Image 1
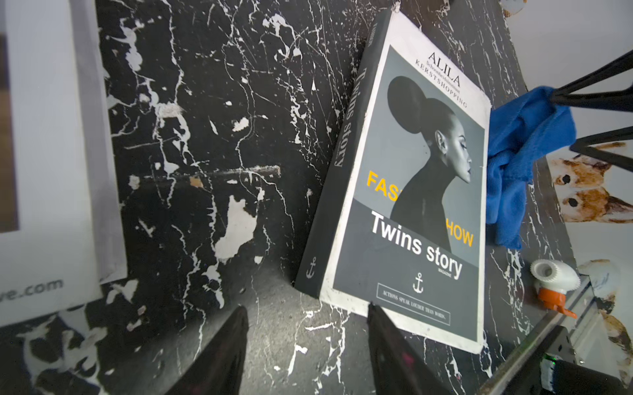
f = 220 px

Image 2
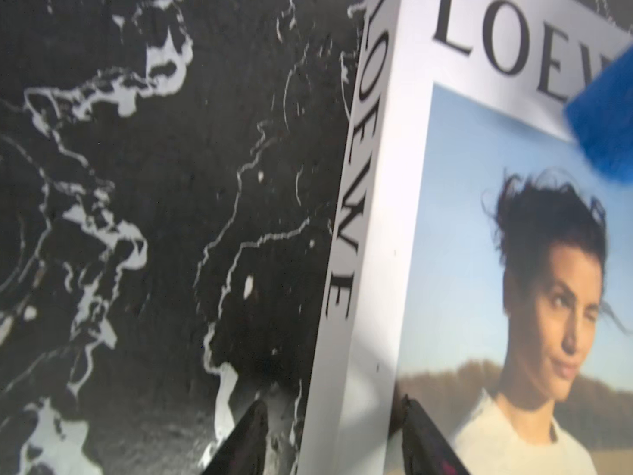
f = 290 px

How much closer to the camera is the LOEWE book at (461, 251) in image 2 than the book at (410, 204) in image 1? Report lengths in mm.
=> 76 millimetres
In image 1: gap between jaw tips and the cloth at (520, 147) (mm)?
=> ~370 millimetres
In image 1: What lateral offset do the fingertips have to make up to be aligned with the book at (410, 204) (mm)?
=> 82 millimetres right
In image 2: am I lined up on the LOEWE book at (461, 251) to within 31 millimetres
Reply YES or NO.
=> NO
